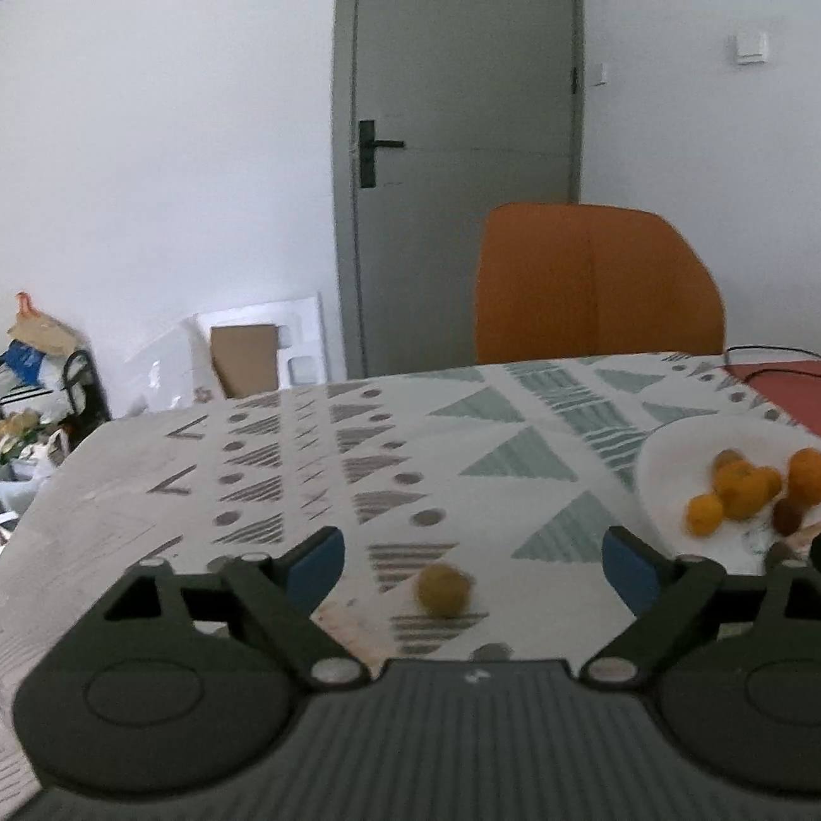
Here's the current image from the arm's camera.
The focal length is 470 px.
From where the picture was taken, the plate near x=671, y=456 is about 29 centimetres away.
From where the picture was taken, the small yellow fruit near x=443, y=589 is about 21 centimetres away.
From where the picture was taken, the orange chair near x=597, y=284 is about 75 centimetres away.
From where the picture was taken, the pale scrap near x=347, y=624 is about 21 centimetres away.
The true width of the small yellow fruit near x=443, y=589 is 3 centimetres.
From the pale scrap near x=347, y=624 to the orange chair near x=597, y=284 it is 69 centimetres.
